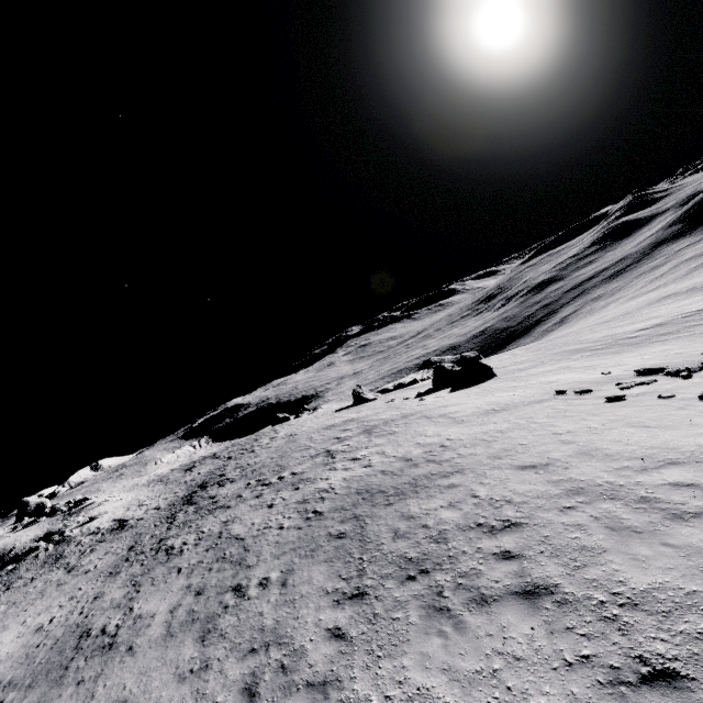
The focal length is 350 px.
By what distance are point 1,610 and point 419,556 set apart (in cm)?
3172

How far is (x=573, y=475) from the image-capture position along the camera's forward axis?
382 inches

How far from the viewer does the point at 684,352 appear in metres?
22.9

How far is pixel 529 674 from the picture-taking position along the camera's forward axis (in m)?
5.18

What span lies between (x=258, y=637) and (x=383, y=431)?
1485cm

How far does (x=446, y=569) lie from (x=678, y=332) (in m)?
34.2

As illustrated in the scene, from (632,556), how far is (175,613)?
13.4 metres

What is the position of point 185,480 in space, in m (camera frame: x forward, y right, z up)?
(40.88, -19.35, -15.01)

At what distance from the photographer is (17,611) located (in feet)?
72.0

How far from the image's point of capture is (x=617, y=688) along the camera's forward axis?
457cm

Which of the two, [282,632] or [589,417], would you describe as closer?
[282,632]

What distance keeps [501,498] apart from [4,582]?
42676 mm

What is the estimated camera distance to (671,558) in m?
6.04

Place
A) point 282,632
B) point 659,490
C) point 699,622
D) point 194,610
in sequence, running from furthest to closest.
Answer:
point 194,610 > point 282,632 > point 659,490 > point 699,622

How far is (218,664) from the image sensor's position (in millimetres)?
8445

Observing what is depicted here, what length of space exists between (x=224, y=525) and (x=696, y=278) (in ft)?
257

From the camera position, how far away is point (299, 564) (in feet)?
36.9

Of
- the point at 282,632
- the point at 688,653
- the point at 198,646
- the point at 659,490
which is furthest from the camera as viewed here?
the point at 198,646

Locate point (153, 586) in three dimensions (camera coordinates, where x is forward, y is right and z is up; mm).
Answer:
(15328, -8646, -10227)

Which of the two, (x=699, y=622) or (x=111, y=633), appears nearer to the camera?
(x=699, y=622)

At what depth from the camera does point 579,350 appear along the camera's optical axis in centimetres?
3528

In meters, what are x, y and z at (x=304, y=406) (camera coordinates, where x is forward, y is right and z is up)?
(66.81, -8.87, -10.54)

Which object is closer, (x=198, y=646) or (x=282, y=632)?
(x=282, y=632)
